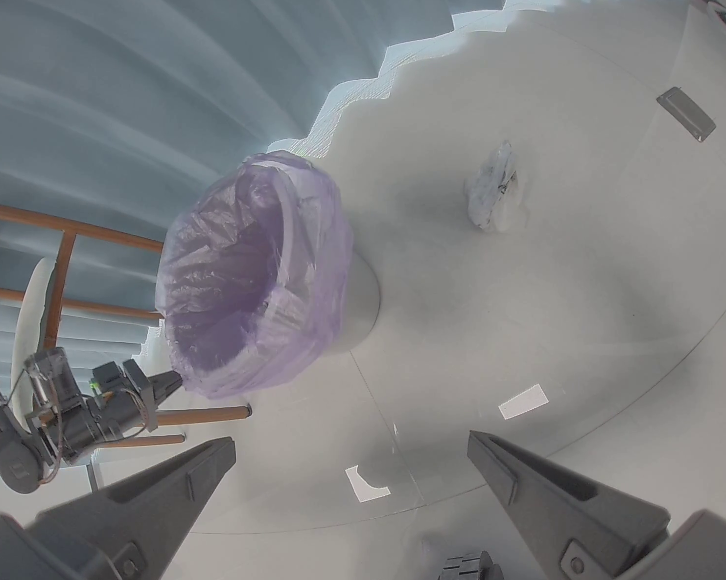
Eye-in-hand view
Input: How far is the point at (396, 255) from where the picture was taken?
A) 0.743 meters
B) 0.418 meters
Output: B)
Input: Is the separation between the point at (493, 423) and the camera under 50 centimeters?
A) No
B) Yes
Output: B)
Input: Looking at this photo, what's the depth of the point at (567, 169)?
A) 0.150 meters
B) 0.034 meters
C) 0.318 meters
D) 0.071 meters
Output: C)
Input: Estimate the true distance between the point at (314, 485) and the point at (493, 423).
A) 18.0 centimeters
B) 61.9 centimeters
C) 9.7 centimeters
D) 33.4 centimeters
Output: D)
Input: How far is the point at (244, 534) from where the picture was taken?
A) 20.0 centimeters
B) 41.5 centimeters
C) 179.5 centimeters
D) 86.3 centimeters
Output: B)
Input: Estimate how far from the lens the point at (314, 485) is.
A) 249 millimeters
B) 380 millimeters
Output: B)
